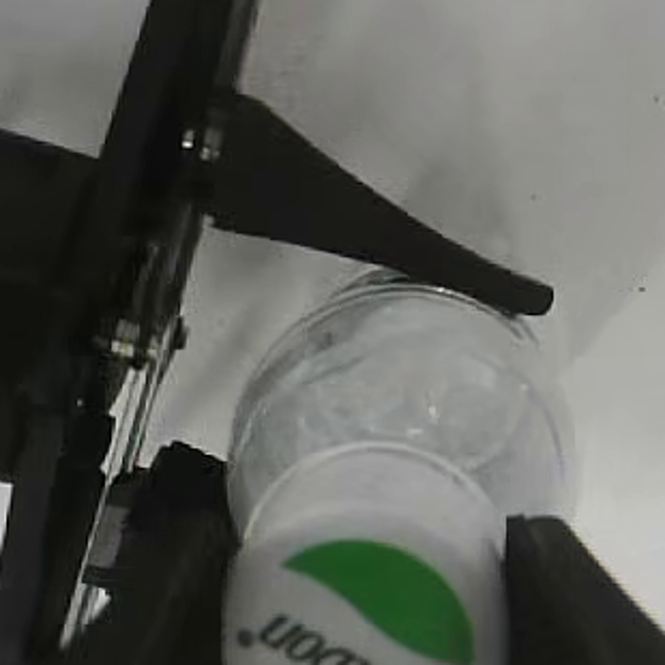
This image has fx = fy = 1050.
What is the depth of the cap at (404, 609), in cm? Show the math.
Real size ≈ 2.9 cm
Edges: (226, 609), (505, 609)
Size in the image = 505 - 226 = 279 px
Distance = focal length · real size / size in the image = 1050 · 2.9 / 279 = 10.9 cm
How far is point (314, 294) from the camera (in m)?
0.280
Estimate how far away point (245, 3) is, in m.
0.204
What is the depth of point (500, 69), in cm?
26.7
